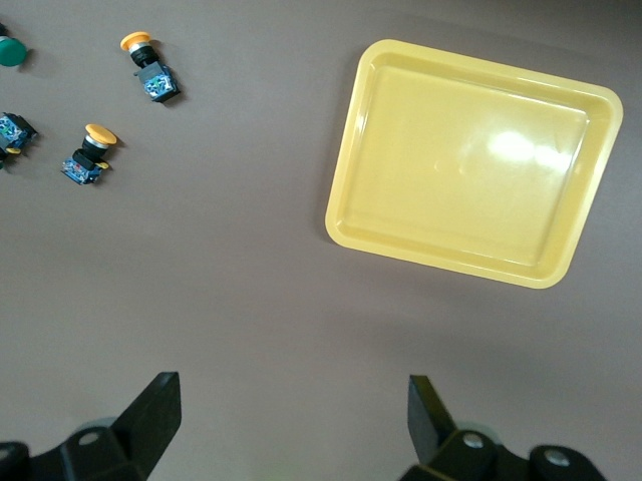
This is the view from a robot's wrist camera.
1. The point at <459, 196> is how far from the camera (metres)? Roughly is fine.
0.53
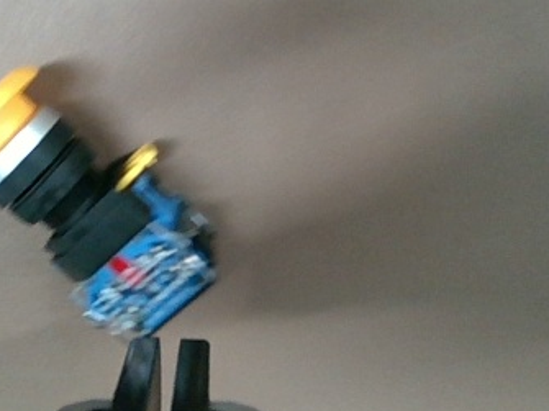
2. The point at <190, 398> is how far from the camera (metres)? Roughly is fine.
0.13
